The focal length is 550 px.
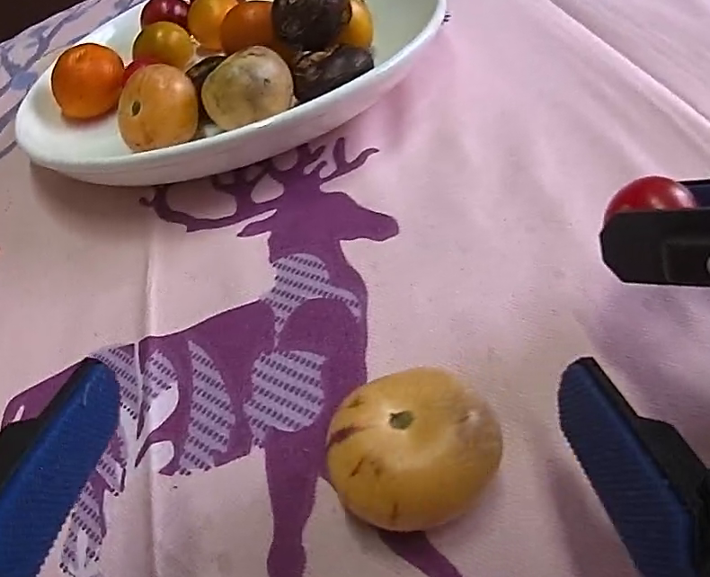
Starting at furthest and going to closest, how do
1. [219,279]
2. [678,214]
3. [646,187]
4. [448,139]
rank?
[448,139] → [219,279] → [646,187] → [678,214]

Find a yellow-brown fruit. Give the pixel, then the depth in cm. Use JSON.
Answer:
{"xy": [412, 448], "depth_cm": 12.1}

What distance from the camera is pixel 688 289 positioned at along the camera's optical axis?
0.160 meters

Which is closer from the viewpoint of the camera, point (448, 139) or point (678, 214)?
point (678, 214)

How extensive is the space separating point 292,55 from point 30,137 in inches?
5.78

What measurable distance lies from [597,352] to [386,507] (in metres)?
0.081

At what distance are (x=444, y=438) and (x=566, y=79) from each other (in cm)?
20.3

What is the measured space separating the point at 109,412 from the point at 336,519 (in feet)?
0.223

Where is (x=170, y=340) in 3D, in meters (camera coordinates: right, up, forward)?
(-0.065, -0.020, 0.190)

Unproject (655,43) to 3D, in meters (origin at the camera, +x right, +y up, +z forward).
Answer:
(0.169, 0.129, 0.252)

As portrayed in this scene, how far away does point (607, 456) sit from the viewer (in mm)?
89

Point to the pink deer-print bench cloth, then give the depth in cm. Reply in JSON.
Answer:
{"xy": [569, 160], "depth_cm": 21.1}

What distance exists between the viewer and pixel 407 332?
175 millimetres

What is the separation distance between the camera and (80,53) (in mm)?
275

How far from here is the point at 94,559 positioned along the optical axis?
0.457ft

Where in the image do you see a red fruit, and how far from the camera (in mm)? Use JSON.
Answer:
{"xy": [647, 193], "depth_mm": 133}

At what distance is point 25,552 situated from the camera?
68 mm

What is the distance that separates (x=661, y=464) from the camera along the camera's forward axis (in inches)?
2.88

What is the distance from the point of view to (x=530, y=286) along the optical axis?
0.581ft

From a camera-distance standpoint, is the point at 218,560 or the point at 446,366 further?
the point at 446,366
